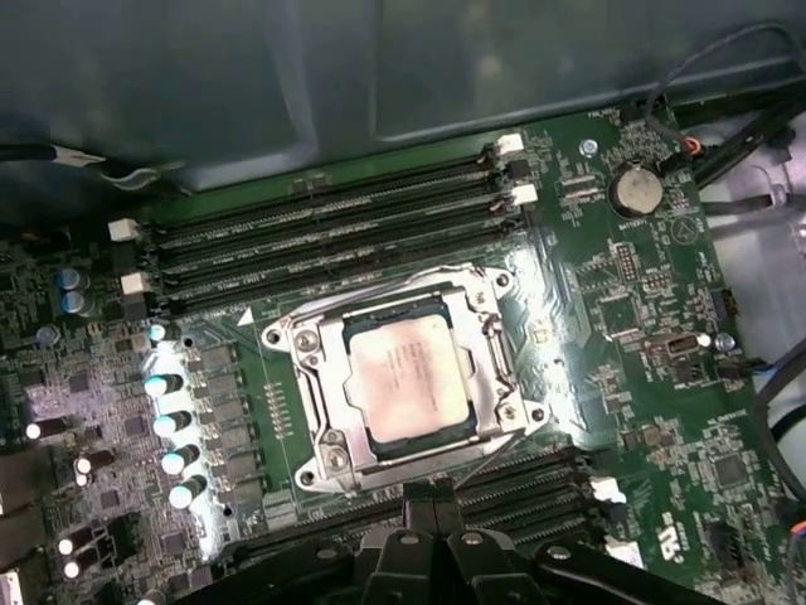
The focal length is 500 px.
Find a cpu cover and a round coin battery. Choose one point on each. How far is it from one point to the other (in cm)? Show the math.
Cpu cover: pixel (485, 358), depth ≈ 19.5 cm
Round coin battery: pixel (634, 190), depth ≈ 20.7 cm
Gap in the image plane ≈ 9.4 cm
Depth gap = 20.7 - 19.5 = 1.2 cm
Distance = √(gap in the image plane² + depth gap²) = √(9.4² + 1.2²) = 9.5 cm
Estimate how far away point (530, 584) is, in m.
0.092
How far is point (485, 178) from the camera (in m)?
0.202
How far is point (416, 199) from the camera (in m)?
0.201
